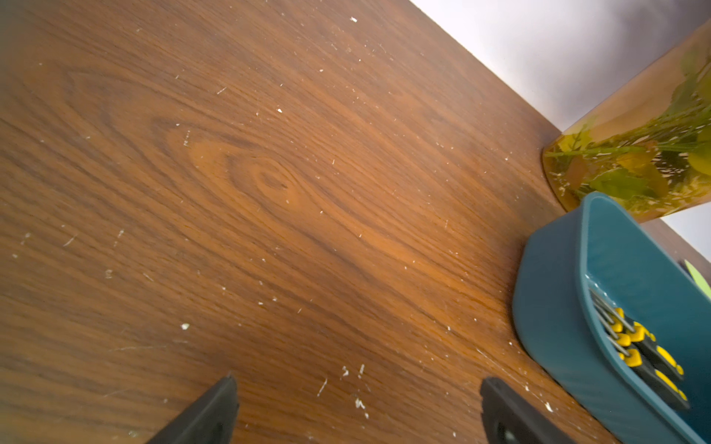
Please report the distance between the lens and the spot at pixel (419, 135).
It's 26.0 cm away.
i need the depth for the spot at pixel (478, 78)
Around 36.8 cm.
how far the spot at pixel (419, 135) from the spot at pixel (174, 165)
Straight line: 21.6 cm.
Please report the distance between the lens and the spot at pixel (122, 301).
The camera is 11.8 cm from the spot at pixel (122, 301).
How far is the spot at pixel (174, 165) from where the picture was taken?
The spot at pixel (174, 165) sits about 15.0 cm away.
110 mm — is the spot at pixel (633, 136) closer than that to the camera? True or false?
False.
